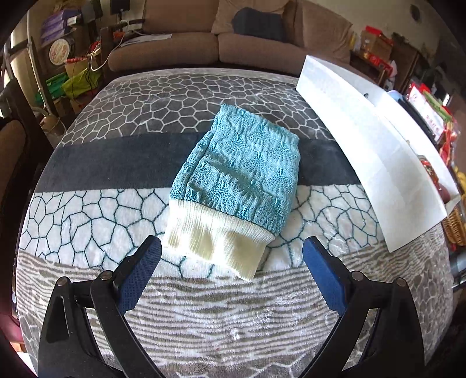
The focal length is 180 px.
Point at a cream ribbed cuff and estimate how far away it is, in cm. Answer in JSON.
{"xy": [219, 238], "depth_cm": 14.3}
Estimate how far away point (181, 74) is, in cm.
36.3
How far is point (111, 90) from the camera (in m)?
0.31
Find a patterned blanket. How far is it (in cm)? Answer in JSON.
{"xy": [199, 320], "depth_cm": 11.5}
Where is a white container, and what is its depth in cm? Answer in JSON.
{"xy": [371, 129], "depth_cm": 18.1}
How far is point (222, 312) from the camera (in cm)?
12.1
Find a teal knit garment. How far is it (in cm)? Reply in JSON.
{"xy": [240, 171], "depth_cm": 19.2}
